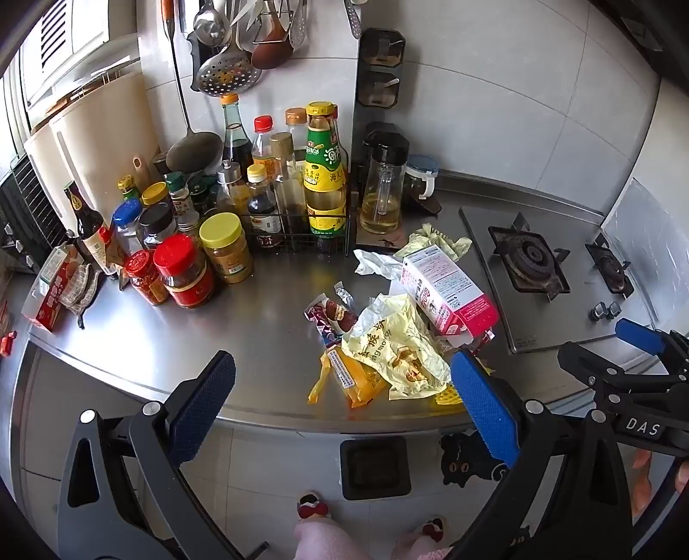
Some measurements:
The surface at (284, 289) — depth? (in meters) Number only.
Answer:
0.436
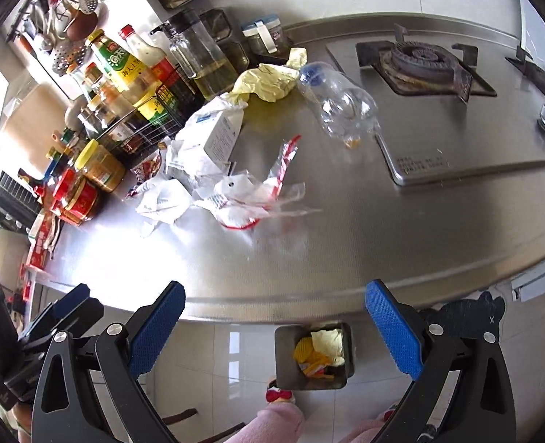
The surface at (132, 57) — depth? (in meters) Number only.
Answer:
0.238
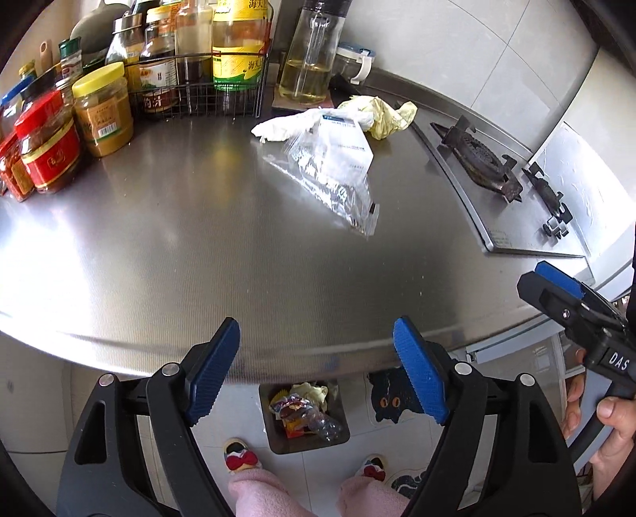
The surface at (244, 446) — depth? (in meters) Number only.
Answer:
0.637
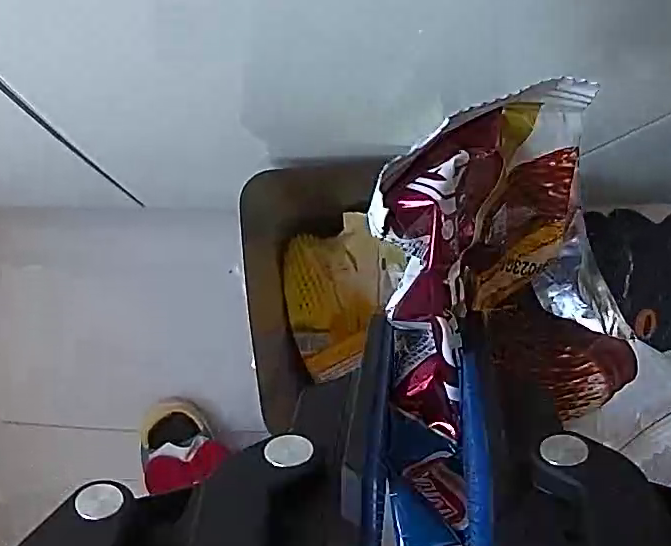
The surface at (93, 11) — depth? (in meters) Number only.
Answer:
0.194
